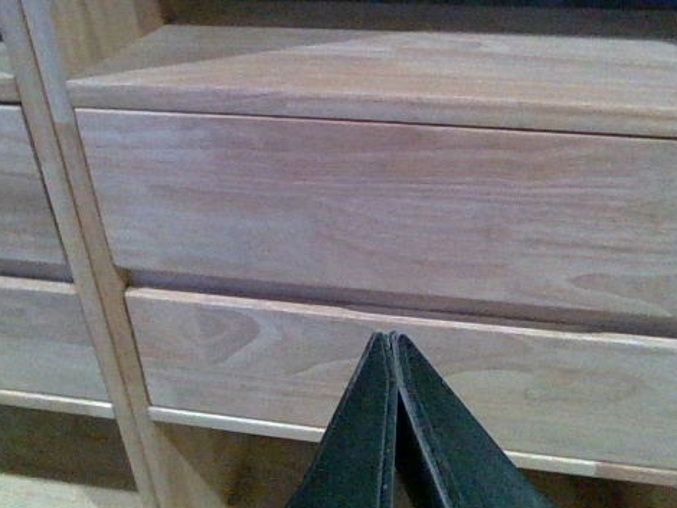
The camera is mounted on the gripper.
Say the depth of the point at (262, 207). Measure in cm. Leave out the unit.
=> 40.0
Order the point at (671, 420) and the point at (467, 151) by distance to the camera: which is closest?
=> point at (467, 151)
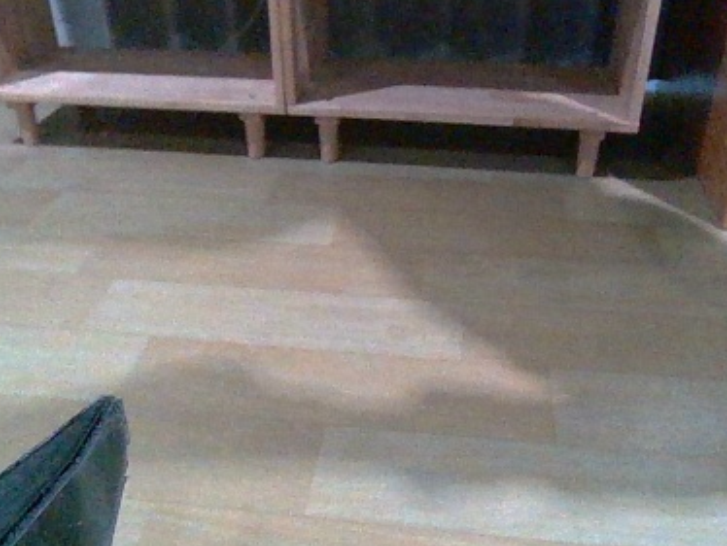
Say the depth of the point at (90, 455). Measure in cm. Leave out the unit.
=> 8.9
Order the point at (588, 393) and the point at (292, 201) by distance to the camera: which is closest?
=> point at (588, 393)
